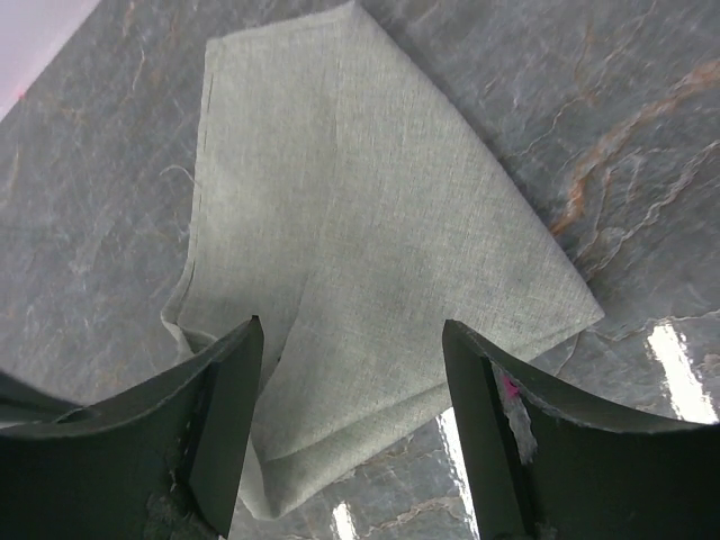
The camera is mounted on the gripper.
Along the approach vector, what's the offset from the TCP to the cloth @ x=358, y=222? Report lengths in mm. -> Around 136 millimeters
